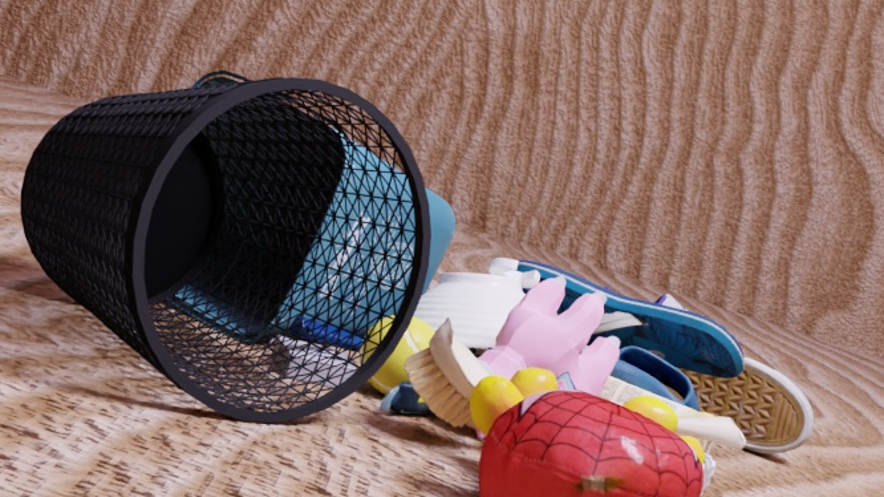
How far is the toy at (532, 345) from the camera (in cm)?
96.4
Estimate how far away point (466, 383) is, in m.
0.85
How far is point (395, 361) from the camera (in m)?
0.92
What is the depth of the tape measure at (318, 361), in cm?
94.5
